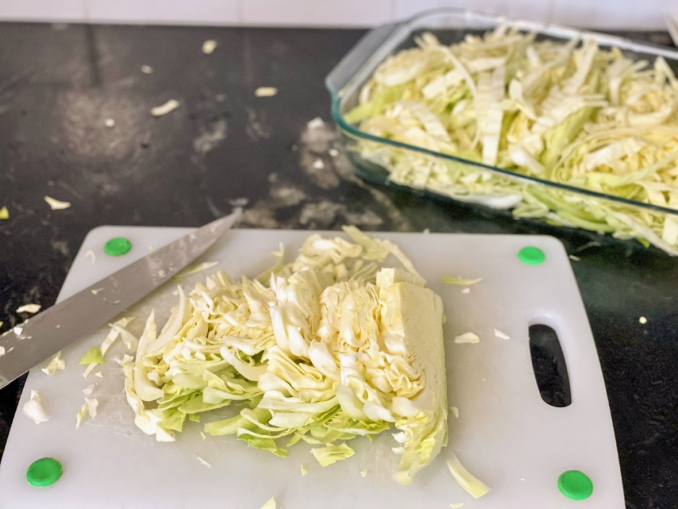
Which one is more in the foreground, the cutting board handle hole or the point at (x=490, y=210)? Format: JSON
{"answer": "cutting board handle hole"}
Say how far the cutting board handle hole at (x=549, y=366) is from the small cabbage crumb at (x=194, y=269). [cm] Round it. Format: JSON
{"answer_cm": 23}
Please tell me the depth of the small cabbage crumb at (x=194, y=269) as seen from the camera. [cm] Round it. Format: JSON
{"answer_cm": 70}
